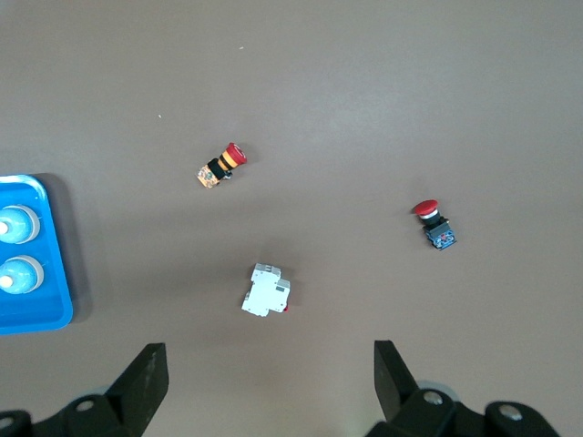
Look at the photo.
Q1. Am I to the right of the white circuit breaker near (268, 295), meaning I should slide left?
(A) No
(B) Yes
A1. B

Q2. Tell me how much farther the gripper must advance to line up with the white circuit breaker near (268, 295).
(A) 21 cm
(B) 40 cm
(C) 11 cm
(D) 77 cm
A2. B

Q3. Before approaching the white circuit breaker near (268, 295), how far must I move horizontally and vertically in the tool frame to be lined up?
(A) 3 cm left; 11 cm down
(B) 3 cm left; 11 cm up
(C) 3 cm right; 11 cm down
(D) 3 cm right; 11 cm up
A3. A

